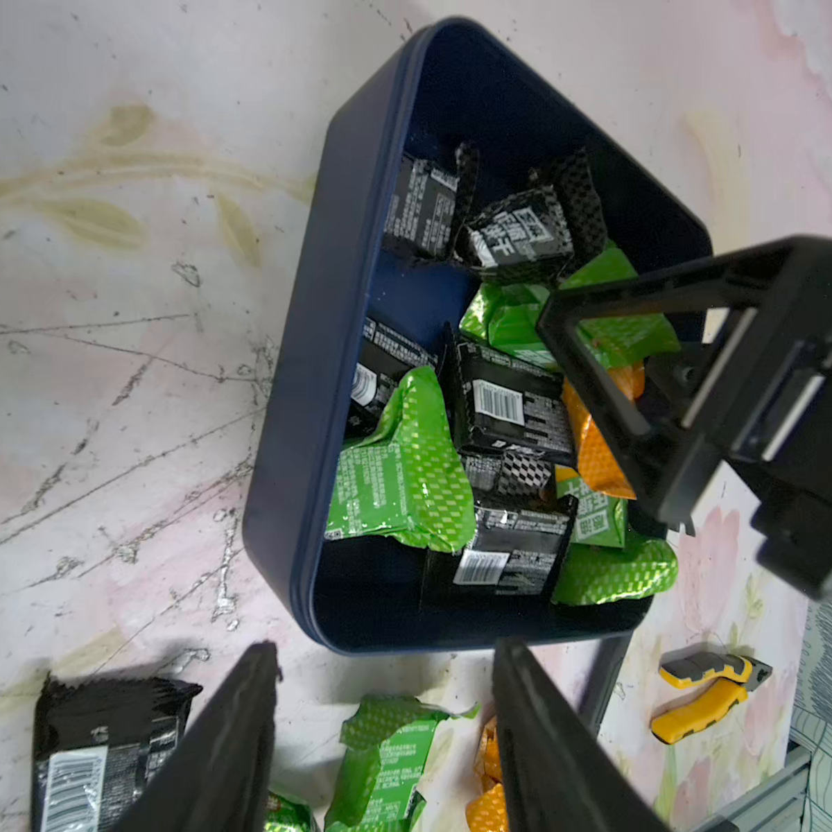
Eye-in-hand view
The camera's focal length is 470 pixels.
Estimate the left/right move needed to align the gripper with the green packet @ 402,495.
6 millimetres to the right
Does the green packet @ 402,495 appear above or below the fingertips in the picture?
above
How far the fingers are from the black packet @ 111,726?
approximately 109 millimetres
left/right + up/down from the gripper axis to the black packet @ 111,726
86 millimetres to the left and 62 millimetres down
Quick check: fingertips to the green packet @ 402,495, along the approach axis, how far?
approximately 78 millimetres
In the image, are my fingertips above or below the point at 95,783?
above
